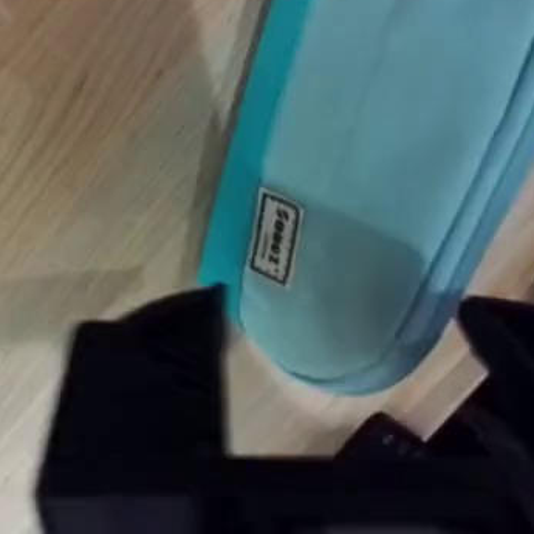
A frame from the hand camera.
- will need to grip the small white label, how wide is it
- 1.7 centimetres
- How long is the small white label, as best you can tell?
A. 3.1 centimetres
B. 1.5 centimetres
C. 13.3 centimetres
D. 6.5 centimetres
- A. 3.1 centimetres
